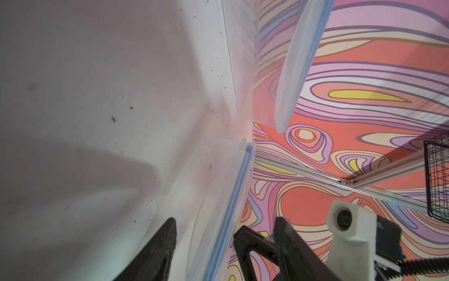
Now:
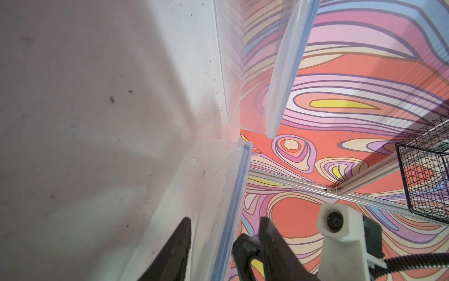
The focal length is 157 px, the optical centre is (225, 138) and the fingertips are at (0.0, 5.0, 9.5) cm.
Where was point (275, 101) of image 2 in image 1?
[285, 97]
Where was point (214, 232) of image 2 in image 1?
[211, 230]
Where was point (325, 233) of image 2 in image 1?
[334, 231]
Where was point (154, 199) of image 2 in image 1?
[159, 196]
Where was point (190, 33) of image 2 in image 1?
[194, 36]
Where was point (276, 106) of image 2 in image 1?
[287, 101]
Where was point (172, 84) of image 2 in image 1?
[174, 91]
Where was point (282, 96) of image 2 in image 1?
[293, 91]
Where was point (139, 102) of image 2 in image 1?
[140, 115]
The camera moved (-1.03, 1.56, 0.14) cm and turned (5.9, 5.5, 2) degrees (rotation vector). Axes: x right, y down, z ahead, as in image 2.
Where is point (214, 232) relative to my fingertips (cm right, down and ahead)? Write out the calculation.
Same point in image 1: (211, 230)
Lens distortion: small
Without the rotation = (211, 230) rotated by (-5.9, -5.5, -2) degrees = (198, 255)
Shift in y = 255 − 232 = 23 px
Pixels from centre = 255 − 138 = 117 px
Depth = (focal length × move down − pixels from centre × move ahead) ÷ shift = (157 × 1.56 − 117 × 0.14) ÷ 23 = (244.92 − 16.38) ÷ 23 = 228.54 ÷ 23 = 9.9 cm
Right of the camera ≈ -0.7 cm
Down from the camera ≈ 5.6 cm
From the fingertips = (right, down, depth) − fingertips = (-0.7, 5.6, 9.9) − (0.0, 5.0, 9.5) = (-0.7, 0.6, 0.4) cm
Between the fingers? yes
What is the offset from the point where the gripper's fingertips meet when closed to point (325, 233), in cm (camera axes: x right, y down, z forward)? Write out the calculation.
Same point in image 1: (334, 231)
Lens distortion: small, but non-square pixels can throw off triangulation
Depth by eye ≈ 17.2 cm
Right of the camera ≈ 11.0 cm
Down from the camera ≈ 9.8 cm
From the fingertips = (right, down, depth) − fingertips = (11.0, 9.8, 17.2) − (0.0, 5.0, 9.5) = (11.0, 4.8, 7.7) cm
Between the fingers? no
